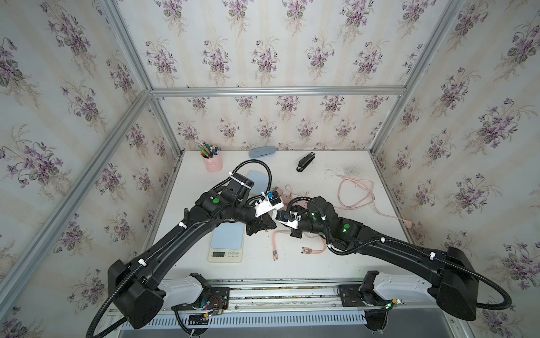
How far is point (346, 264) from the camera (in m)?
0.825
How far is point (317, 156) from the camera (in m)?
1.211
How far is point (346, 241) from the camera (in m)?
0.538
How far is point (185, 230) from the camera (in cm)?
45.4
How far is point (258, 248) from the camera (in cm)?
85.8
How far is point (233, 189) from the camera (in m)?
0.564
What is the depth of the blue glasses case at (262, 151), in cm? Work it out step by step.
Endpoints: (249, 155), (275, 147)
Real size ≈ 15.7 cm
Size in pixels = √((275 - 249)² + (155 - 147)²) = 27 px
Focal length ≈ 210 px
Distance = focal length · real size / size in pixels = 210 · 15.7 / 27 = 122.1 cm
